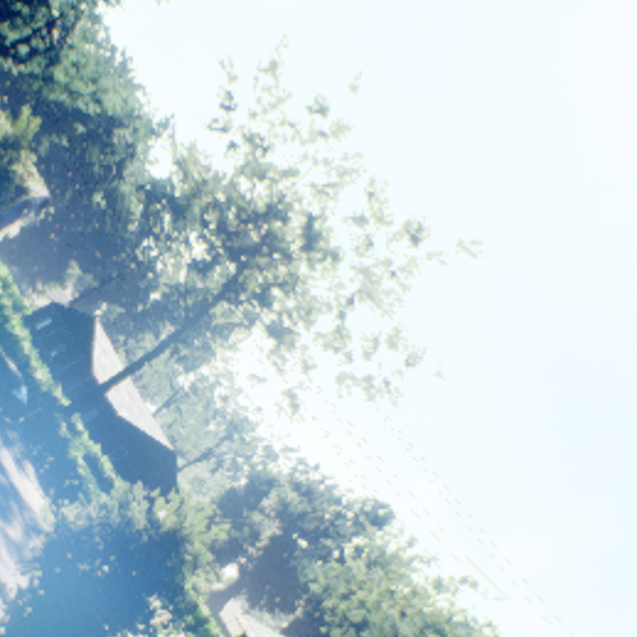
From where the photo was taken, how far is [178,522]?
1244 centimetres

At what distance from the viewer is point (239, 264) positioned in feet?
138

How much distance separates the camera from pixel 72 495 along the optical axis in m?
33.3

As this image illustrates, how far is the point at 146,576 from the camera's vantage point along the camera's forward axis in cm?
1221

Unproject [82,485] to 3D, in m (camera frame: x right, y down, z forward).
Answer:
(-10.79, 7.62, 34.00)

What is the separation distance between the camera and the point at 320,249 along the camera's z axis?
130ft

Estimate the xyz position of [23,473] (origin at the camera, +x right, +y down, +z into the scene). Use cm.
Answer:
(-1225, 638, 3049)

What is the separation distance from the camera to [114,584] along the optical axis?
41.5 ft

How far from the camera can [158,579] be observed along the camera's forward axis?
12.8m

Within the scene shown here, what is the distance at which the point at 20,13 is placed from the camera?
4717 cm

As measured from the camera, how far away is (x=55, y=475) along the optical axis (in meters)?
34.6

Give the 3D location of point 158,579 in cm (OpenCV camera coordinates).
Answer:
(-273, 449, 1280)
